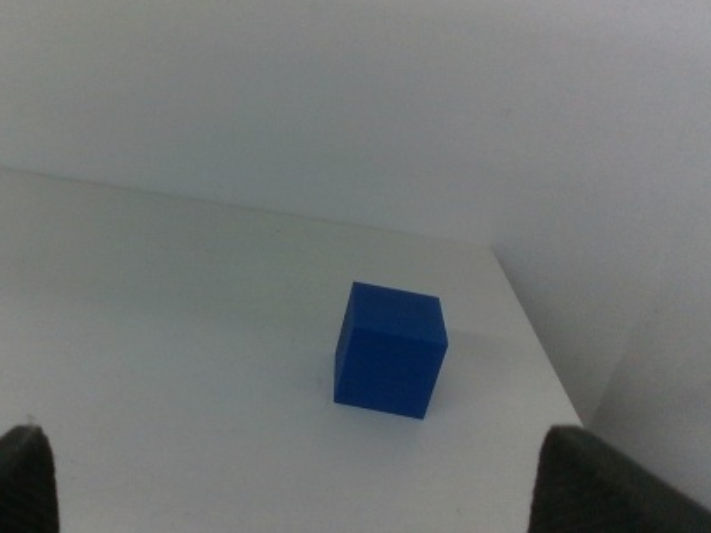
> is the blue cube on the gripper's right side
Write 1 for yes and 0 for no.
1
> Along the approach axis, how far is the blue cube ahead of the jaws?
25.9 centimetres
